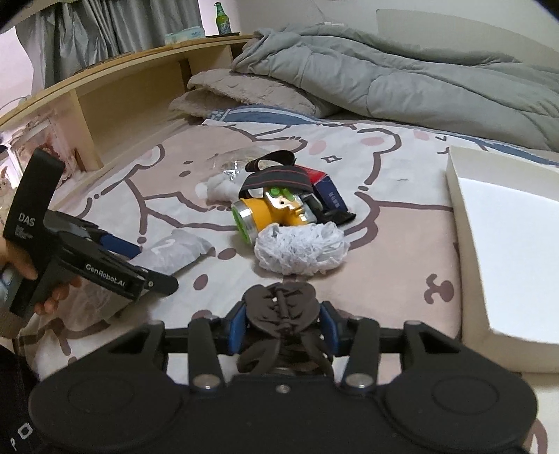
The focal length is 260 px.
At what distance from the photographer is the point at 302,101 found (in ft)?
2.184

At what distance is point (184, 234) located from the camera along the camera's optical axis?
28.3cm

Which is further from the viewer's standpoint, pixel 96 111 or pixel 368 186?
pixel 96 111

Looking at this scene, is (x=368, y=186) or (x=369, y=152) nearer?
(x=368, y=186)

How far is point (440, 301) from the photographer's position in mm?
187

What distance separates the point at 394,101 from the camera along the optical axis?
0.577 m

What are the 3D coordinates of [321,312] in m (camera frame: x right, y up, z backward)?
(0.018, -0.034, -0.124)

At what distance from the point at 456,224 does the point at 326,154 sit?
0.886 feet

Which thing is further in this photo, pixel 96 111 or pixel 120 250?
pixel 96 111

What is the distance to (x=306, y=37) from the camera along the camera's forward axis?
28.42 inches

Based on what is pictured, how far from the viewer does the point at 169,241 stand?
0.273 m

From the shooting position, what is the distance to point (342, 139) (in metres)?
0.474

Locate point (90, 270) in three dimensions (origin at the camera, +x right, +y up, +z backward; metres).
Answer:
(-0.146, -0.021, -0.154)

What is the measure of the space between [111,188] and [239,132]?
33.4 cm

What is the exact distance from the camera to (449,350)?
65mm

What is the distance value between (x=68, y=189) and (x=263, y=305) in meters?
0.720

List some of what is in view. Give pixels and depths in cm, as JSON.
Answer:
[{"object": "white tray", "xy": [506, 244], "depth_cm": 21.5}, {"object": "grey duvet", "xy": [401, 77], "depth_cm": 58.3}, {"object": "wooden headboard shelf", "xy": [139, 80], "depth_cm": 79.1}]

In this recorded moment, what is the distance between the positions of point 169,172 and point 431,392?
1.740 feet
